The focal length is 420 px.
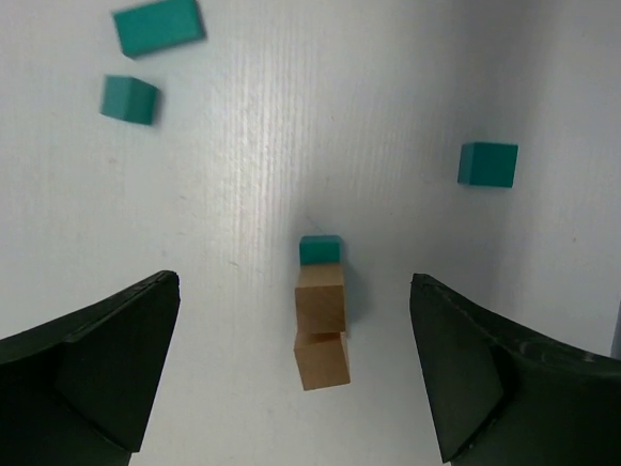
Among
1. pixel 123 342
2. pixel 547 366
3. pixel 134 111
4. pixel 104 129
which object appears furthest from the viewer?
pixel 104 129

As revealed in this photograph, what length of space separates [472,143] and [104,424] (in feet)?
0.736

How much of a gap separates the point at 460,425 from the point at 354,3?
0.240 meters

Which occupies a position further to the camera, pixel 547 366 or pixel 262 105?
pixel 262 105

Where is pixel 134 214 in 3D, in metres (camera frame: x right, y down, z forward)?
(-0.119, -0.013, 0.281)

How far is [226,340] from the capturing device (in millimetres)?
292

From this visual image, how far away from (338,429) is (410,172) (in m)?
0.186

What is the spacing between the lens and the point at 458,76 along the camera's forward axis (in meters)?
0.256

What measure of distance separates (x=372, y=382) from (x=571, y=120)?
0.211m

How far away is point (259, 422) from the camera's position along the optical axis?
30.0 centimetres

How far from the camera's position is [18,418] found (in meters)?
0.069

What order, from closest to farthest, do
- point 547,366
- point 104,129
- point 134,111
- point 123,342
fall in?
point 547,366 < point 123,342 < point 134,111 < point 104,129

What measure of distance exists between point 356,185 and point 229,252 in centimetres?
9.5

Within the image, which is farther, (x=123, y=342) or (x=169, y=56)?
(x=169, y=56)

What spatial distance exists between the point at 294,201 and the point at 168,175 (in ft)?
0.279

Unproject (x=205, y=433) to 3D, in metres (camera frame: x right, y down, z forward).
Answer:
(-0.077, 0.147, 0.304)

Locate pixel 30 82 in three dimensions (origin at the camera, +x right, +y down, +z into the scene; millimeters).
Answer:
(-183, -98, 271)

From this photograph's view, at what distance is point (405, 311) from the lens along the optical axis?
11.08 inches

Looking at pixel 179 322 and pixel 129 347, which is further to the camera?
pixel 179 322

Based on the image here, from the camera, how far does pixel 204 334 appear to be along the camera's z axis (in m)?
0.292

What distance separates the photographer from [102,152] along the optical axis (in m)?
0.276

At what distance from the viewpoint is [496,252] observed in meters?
0.272

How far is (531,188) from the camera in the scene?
26.4cm
